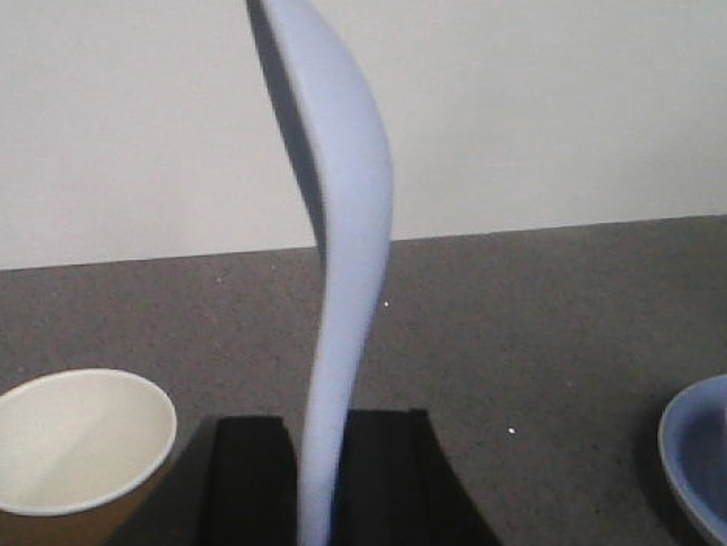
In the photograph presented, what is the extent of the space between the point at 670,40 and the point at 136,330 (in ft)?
1.872

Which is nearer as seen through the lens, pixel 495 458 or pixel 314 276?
pixel 495 458

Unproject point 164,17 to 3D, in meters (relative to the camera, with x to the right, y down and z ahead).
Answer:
(-0.164, -0.211, 0.624)

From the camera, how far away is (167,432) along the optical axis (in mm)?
335

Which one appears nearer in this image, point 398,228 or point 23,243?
point 23,243

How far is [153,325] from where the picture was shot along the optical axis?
624 millimetres

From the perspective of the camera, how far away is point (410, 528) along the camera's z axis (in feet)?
0.299

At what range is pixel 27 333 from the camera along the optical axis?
60.2 cm

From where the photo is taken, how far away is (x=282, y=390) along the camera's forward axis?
56.2 centimetres

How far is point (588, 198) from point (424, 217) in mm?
182

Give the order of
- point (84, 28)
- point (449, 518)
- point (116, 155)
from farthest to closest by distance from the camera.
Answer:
point (116, 155)
point (84, 28)
point (449, 518)

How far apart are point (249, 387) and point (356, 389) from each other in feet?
0.260

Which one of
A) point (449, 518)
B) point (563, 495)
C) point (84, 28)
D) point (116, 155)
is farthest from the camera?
point (116, 155)

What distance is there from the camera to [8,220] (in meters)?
0.670

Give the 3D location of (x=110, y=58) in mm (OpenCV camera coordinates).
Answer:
(-210, -179, 627)

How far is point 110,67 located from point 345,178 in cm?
58.9

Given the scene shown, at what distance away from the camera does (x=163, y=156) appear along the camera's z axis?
680 millimetres

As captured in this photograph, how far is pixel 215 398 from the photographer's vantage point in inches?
21.59

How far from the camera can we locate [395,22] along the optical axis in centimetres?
68.1

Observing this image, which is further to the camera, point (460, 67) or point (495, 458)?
point (460, 67)

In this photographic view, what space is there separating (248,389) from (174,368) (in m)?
0.062

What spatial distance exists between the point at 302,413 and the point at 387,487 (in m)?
0.452

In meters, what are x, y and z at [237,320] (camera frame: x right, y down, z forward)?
(-0.106, 0.041, 0.637)
